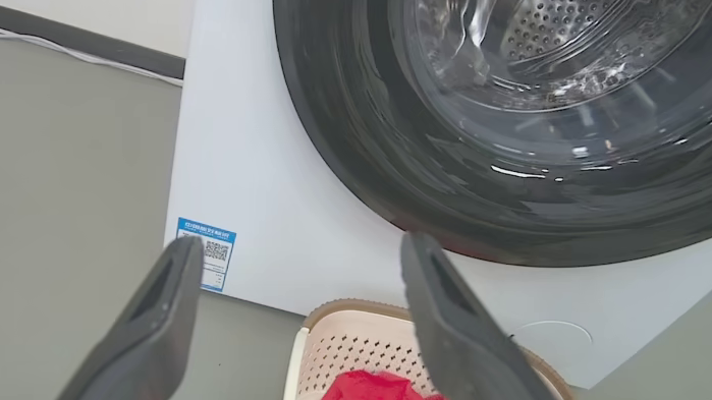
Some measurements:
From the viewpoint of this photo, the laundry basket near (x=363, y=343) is 23.3 in away.
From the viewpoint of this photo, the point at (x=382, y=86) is 18.9 in away.
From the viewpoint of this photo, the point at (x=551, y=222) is 21.1 in away.
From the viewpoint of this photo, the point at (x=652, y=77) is 19.9 in away.
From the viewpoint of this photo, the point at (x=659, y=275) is 23.6 in away.
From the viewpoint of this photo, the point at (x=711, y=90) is 19.5 in away.
